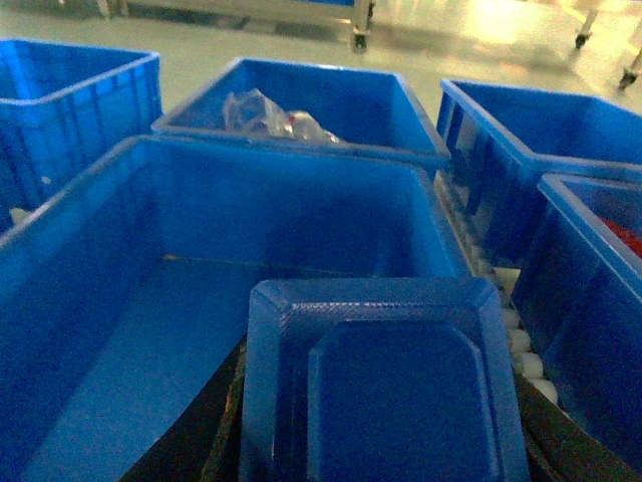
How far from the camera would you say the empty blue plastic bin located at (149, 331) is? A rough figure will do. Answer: approximately 43 cm
